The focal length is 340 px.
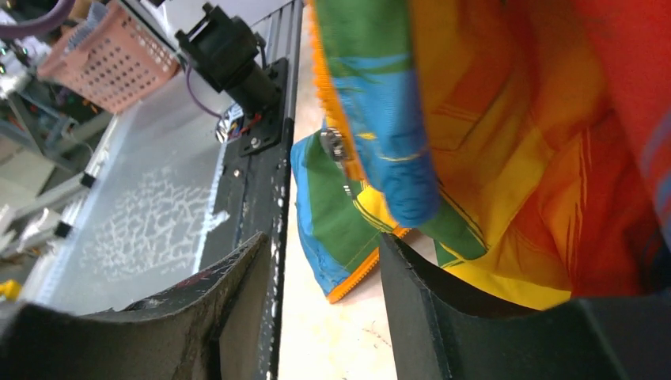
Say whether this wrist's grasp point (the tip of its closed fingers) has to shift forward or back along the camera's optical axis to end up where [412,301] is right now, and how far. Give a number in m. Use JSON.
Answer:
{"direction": "back", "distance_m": 0.059}

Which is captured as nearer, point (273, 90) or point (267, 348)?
point (267, 348)

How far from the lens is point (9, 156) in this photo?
14.584 ft

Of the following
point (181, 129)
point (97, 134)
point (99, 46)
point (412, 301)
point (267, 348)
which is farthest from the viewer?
point (97, 134)

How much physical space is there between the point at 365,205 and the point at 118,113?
887mm

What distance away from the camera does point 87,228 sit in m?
0.622

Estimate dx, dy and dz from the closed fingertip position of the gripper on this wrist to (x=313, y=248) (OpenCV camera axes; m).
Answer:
(-0.015, 0.028, 0.143)

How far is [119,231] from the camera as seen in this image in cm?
55.1

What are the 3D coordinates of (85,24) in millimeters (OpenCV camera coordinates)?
(-545, -367, 737)

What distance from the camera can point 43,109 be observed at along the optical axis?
3.230 meters

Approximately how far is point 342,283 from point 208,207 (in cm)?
25.9

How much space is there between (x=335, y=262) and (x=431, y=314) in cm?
20.8

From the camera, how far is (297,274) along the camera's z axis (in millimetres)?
337

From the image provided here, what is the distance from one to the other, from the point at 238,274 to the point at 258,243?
0.107ft

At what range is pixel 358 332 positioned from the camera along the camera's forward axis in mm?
275

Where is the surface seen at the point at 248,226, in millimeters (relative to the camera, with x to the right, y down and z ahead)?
(-103, 41, 406)

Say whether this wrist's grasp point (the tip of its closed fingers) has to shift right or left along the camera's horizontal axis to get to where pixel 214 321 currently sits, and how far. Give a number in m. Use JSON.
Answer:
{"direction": "left", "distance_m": 0.023}

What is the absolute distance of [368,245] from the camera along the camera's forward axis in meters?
0.268

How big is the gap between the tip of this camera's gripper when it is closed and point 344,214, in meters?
0.144

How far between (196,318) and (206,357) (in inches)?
0.42

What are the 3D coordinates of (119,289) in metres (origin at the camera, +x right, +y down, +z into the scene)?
(-0.297, 0.133, 0.466)

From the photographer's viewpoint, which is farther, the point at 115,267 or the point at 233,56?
the point at 115,267

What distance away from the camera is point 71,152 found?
333.0 centimetres

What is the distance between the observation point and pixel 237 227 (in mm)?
411

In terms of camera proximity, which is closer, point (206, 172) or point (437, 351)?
point (437, 351)

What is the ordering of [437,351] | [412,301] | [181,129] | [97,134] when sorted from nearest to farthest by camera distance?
[437,351]
[412,301]
[181,129]
[97,134]

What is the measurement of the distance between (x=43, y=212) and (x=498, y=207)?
91.5 centimetres
